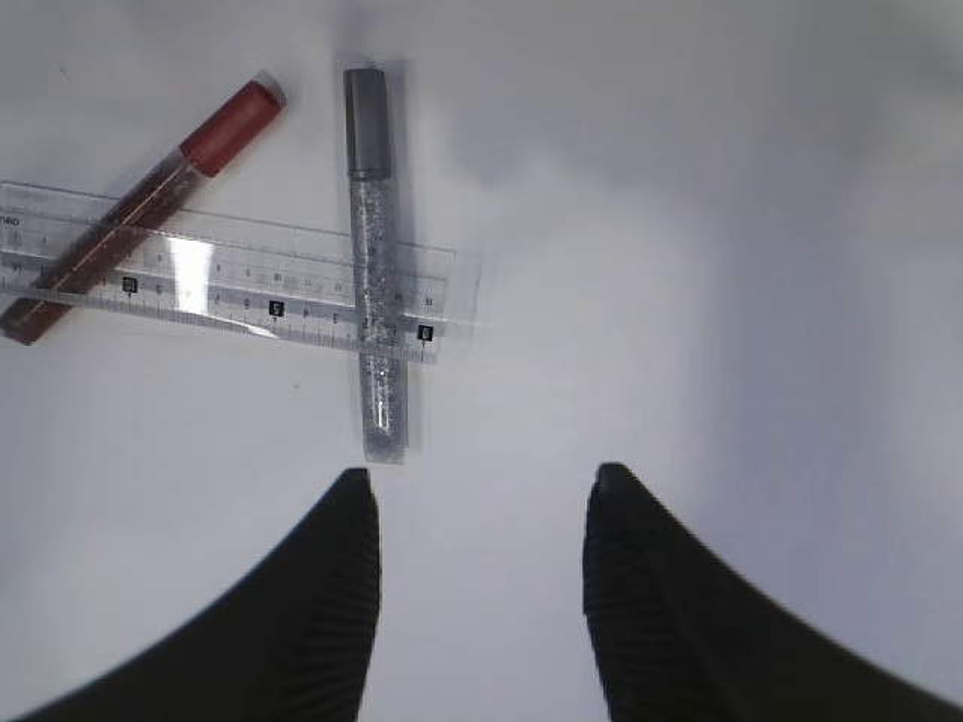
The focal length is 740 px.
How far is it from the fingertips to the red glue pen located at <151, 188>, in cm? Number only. 17.6
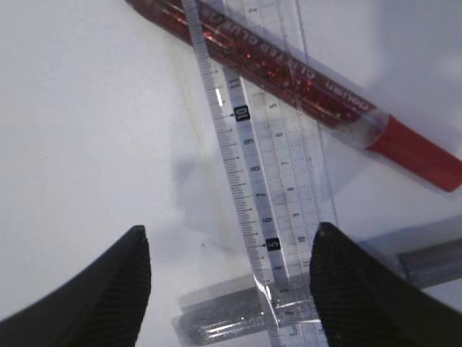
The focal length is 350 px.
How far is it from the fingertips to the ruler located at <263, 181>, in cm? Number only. 2.2
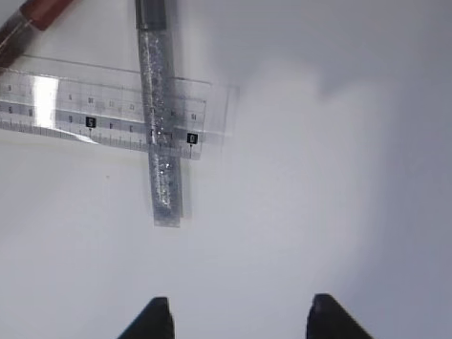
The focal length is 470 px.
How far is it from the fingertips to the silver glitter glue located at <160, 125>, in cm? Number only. 13.1
